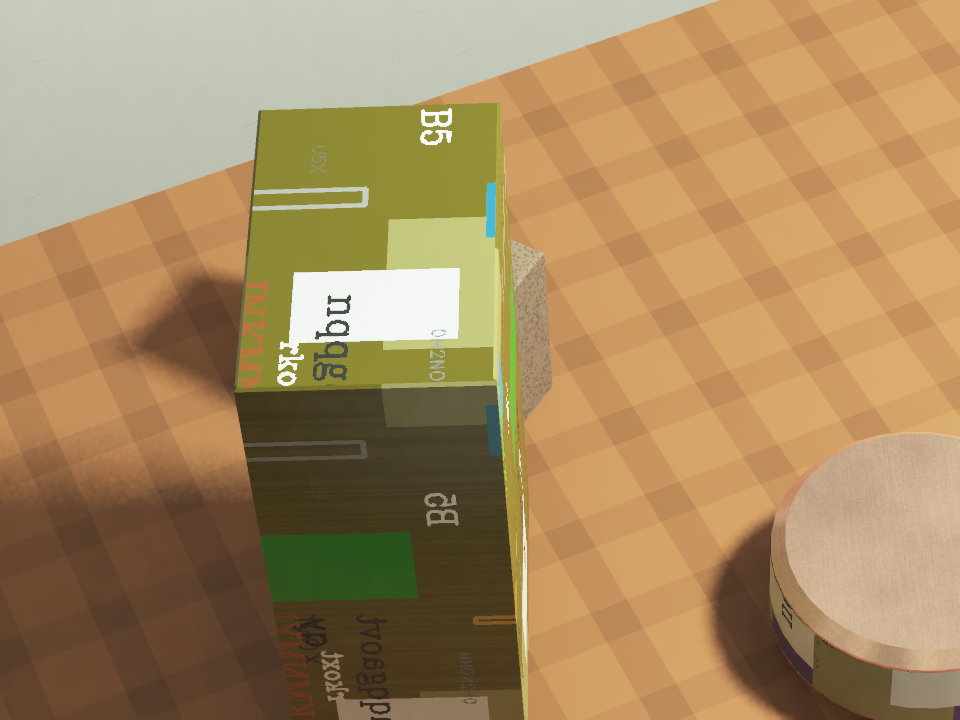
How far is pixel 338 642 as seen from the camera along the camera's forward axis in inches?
32.30

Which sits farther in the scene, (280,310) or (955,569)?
(955,569)

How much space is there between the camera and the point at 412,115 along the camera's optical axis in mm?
802

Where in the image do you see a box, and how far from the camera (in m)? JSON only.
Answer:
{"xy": [387, 411], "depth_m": 0.748}

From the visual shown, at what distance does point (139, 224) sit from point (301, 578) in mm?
244

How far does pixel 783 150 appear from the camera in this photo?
1.017 meters

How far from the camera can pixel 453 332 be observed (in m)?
0.751

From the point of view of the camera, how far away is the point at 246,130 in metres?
1.362

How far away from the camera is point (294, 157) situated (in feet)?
2.606

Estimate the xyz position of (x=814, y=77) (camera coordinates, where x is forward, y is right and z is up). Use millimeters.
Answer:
(1039, 113, 95)

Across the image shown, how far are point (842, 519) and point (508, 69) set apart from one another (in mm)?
569

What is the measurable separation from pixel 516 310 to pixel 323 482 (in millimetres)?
154

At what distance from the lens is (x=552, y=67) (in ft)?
3.444

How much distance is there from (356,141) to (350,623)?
12.8 centimetres

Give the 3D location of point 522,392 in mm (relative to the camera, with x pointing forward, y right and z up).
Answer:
(935, 13, -10)

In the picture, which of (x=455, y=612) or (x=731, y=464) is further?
(x=731, y=464)

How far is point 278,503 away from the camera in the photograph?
77.6cm

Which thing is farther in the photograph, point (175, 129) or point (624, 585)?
point (175, 129)
